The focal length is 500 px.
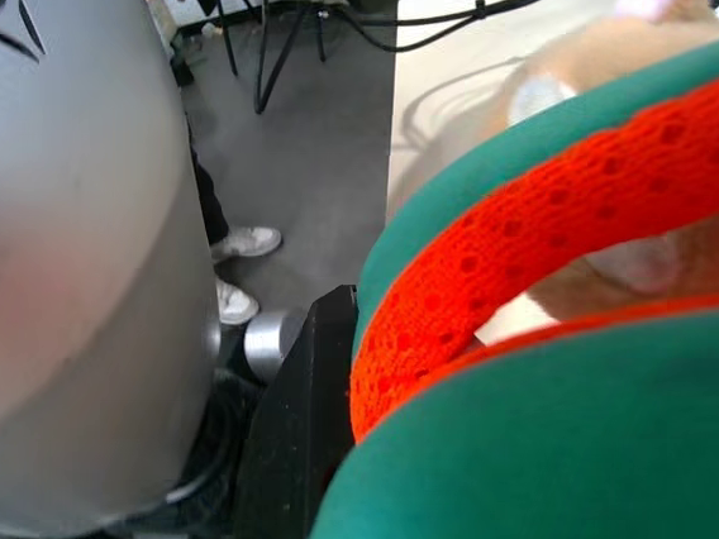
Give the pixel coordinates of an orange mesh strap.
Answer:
(544, 232)

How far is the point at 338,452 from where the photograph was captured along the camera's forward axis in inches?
2.50

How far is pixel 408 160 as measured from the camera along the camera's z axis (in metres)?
0.411

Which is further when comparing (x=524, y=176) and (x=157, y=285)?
(x=157, y=285)

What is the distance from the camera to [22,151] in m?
0.133

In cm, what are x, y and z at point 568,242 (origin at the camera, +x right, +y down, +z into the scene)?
(2.7, -0.3, 6.4)

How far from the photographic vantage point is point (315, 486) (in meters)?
0.062

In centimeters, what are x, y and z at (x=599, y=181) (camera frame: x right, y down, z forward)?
(2.9, -1.1, 6.0)

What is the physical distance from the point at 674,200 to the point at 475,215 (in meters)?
0.025

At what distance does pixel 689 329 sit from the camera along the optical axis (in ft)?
0.183

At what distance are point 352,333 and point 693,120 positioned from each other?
0.051 meters

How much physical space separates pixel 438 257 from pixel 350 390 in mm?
22

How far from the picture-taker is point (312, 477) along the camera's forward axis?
62 millimetres

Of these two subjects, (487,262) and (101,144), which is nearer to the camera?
(487,262)

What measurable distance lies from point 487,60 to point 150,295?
406 mm

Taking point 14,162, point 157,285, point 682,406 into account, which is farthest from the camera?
point 157,285

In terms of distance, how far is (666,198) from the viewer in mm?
62

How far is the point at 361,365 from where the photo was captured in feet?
0.218
